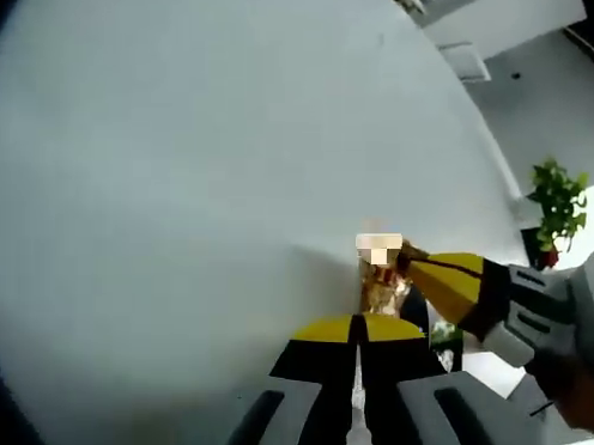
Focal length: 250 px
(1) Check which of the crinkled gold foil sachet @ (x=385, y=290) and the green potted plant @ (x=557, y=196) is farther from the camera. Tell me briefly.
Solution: The green potted plant is further away.
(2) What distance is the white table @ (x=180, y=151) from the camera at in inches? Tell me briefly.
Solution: The camera is 4.5 inches from the white table @ (x=180, y=151).
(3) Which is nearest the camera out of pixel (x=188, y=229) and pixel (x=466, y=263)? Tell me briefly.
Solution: Going with pixel (x=188, y=229).
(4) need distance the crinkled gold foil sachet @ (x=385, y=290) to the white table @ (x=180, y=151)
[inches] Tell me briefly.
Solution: Approximately 4.9 inches.
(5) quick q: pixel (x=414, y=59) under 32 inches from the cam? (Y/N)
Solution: Y
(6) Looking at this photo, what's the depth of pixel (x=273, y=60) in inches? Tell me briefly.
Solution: Somewhere near 6.6 inches.
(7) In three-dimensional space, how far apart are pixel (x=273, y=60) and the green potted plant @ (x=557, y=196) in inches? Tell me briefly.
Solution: It comes to 39.5 inches.
